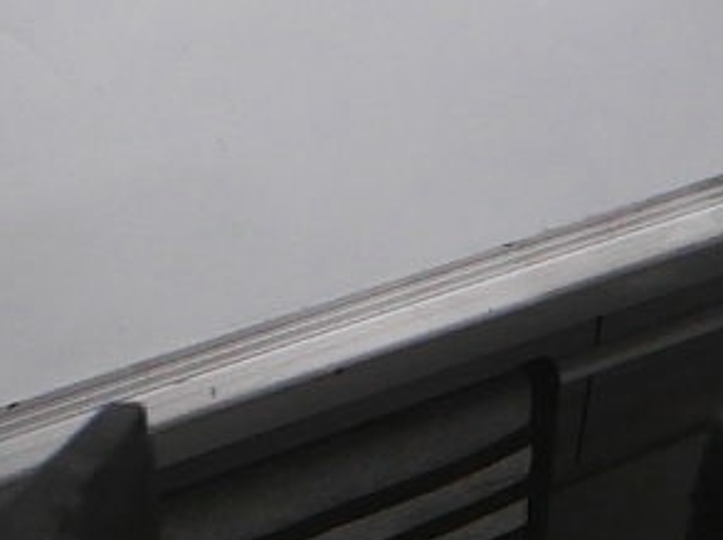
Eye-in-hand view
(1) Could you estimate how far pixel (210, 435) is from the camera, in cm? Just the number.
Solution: 34.1
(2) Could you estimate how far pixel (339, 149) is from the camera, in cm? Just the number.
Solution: 32.0
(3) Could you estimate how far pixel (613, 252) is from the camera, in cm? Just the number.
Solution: 34.9
